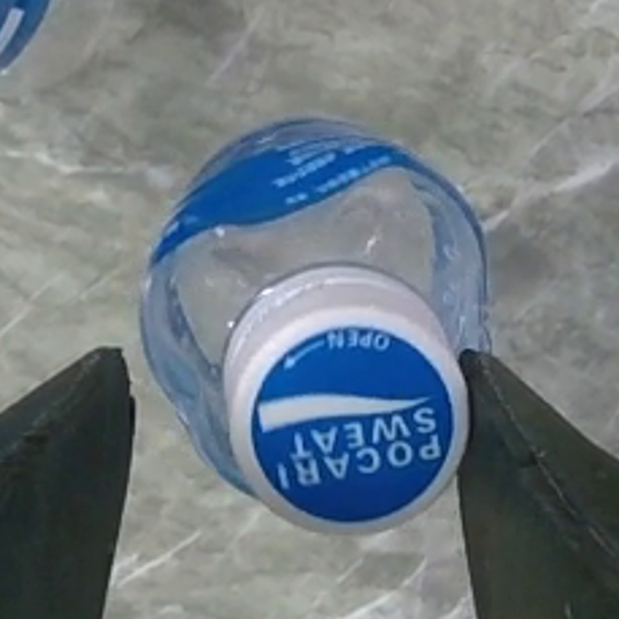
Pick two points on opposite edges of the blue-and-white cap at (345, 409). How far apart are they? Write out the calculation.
Physical size ≈ 3.4 cm
Edge pixels: (345, 268), (345, 531)
Apparent size = 531 - 268 = 263 px
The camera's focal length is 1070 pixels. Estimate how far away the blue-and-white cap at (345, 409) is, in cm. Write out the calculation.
Distance = focal length × physical size / apparent size = 1070 × 3.4 / 263 = 13.8 cm
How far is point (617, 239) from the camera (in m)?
0.344
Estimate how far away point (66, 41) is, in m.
0.321
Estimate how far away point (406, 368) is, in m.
0.133
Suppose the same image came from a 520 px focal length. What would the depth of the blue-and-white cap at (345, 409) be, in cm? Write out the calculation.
Distance = focal length × physical size / apparent size = 520 × 3.4 / 263 = 6.7 cm
